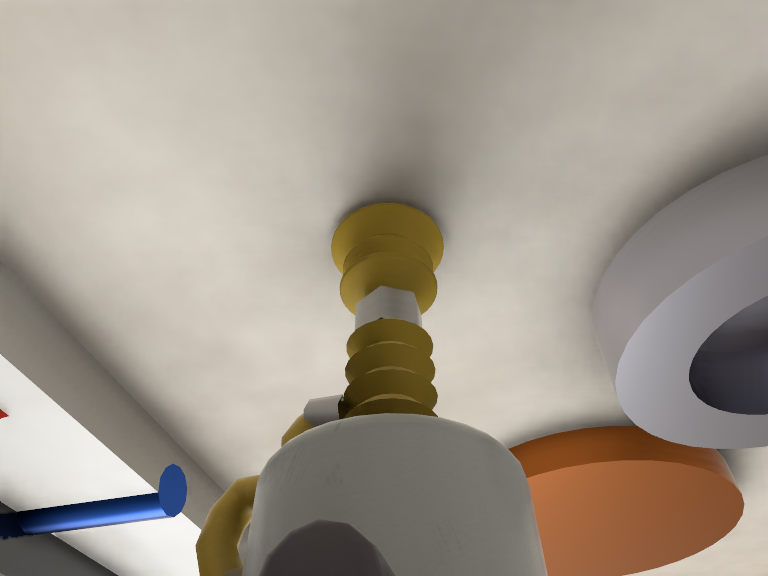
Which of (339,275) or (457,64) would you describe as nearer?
(457,64)

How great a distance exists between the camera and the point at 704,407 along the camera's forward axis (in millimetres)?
137

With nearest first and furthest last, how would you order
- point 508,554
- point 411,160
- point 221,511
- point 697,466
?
point 508,554
point 221,511
point 411,160
point 697,466

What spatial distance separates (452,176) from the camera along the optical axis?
4.54 inches

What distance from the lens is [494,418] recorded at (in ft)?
0.577

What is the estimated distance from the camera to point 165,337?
149mm

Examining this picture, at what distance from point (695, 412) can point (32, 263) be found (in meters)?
0.162

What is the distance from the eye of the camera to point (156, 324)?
146 millimetres

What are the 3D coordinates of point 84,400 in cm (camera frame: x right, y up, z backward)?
(-7.8, -2.9, -14.8)

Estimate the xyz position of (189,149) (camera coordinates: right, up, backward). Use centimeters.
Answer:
(-3.8, 2.7, -11.1)

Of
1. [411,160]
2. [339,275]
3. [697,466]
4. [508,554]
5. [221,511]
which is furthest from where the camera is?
[697,466]

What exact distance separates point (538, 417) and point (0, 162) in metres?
0.154

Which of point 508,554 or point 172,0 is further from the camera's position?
point 172,0

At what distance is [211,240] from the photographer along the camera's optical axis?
0.415 feet

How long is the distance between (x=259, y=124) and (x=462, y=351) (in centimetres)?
8.1

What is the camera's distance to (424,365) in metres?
0.098

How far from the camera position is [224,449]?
18.8cm

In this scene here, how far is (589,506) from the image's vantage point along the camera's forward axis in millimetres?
191

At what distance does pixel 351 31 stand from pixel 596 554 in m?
0.212

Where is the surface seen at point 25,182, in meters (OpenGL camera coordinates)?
(-0.073, 0.022, -0.116)

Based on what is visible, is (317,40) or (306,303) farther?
(306,303)

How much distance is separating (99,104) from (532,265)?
3.77 inches

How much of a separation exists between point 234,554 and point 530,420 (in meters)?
0.116
